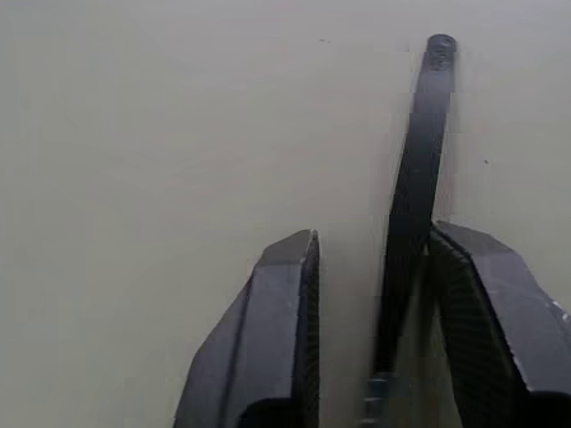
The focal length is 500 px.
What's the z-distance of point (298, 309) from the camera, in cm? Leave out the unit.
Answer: 6.8
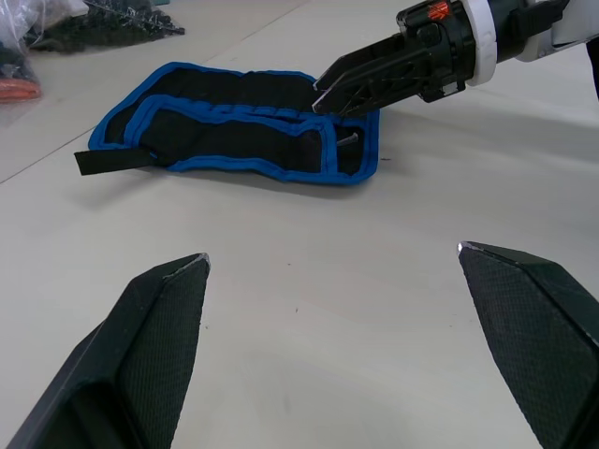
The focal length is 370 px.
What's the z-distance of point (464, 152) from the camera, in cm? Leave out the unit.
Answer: 28.5
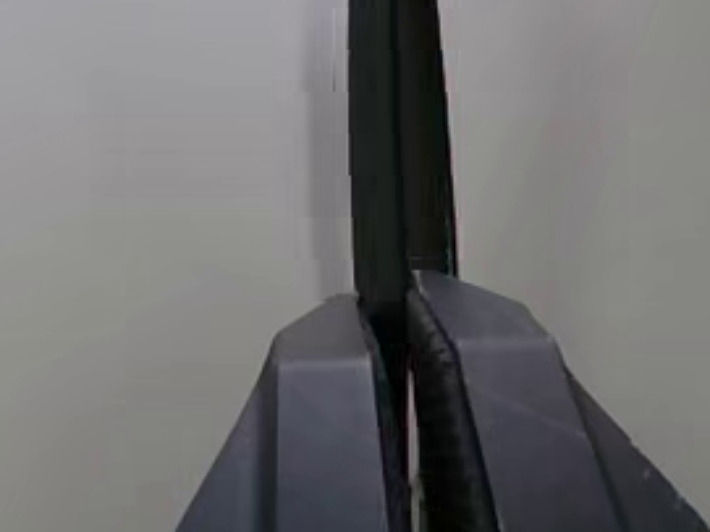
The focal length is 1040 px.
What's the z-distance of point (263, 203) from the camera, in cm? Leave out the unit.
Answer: 13.9
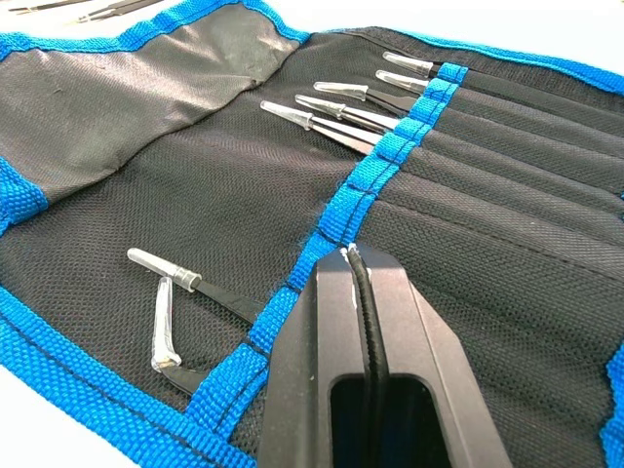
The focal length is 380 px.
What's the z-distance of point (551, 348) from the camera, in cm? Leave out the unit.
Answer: 9.0
